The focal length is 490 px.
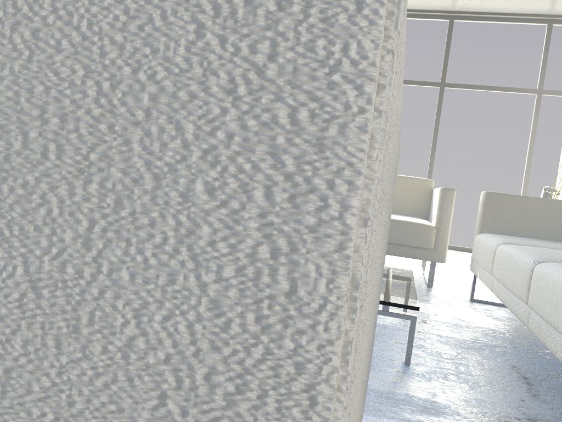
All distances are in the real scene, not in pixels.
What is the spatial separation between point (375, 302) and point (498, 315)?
2.22 m

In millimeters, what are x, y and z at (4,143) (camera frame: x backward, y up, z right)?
(-184, 26, -104)

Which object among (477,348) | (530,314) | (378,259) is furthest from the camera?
(477,348)

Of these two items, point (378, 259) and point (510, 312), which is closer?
point (378, 259)

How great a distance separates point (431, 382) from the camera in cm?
137

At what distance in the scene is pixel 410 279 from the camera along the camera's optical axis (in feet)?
6.21

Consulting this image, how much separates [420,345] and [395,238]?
123cm

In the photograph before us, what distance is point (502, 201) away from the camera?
2538mm

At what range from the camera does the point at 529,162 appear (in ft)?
16.5

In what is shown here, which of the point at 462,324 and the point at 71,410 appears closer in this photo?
the point at 71,410

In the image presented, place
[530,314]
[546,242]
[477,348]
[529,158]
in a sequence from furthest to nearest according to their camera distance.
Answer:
[529,158], [546,242], [477,348], [530,314]

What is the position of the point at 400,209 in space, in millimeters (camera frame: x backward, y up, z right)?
(-3451, 10, 846)

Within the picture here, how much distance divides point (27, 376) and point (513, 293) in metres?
1.71

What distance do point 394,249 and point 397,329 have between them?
3.54ft

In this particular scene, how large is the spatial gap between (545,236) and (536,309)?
131 cm

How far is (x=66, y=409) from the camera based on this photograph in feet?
0.59

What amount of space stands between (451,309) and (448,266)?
1.61 meters

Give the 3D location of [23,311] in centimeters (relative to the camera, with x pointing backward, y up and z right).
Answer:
(-18, -4, -10)

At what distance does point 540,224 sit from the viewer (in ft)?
8.20

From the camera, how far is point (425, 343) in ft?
5.67

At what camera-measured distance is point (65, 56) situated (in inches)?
6.9

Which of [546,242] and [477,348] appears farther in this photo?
[546,242]

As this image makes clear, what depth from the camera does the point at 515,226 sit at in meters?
2.53
